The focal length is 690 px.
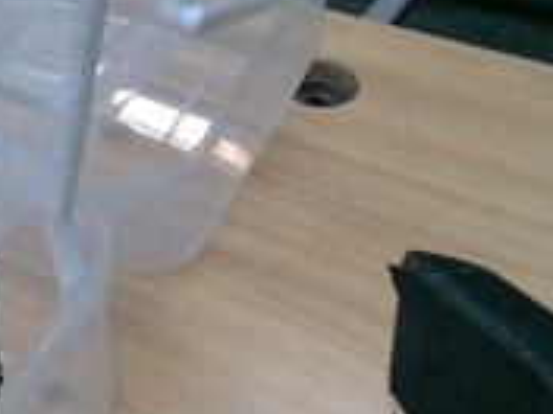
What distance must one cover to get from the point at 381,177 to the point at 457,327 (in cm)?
31.8

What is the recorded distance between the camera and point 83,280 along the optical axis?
206mm

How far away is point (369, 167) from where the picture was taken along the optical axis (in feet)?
1.326

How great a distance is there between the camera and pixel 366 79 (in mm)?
463

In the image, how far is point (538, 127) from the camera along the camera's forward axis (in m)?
0.444

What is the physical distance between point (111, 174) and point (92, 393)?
0.466 feet

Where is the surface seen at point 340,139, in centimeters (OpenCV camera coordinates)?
(3.5, -3.9, 41.9)

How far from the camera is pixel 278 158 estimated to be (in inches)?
15.86

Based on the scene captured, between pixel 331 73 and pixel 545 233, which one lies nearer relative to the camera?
pixel 545 233

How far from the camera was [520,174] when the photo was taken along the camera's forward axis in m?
0.413

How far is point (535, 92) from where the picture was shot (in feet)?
1.532

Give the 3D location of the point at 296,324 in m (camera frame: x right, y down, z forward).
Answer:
(0.008, 0.055, 0.323)

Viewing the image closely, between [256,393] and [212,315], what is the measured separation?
0.148 feet

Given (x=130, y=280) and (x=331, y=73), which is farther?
(x=331, y=73)

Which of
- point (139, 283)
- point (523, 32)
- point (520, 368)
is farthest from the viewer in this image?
point (523, 32)

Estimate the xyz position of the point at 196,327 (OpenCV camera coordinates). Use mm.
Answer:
(-38, 56, 315)

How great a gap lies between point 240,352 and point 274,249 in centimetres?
6.5

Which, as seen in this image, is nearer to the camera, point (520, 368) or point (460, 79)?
point (520, 368)

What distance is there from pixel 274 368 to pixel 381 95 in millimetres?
214

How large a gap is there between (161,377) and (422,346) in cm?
22.0

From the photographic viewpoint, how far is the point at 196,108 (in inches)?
16.83

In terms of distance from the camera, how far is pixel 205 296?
1.079 ft

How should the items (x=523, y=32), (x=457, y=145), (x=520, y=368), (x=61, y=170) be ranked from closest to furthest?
(x=520, y=368), (x=61, y=170), (x=457, y=145), (x=523, y=32)
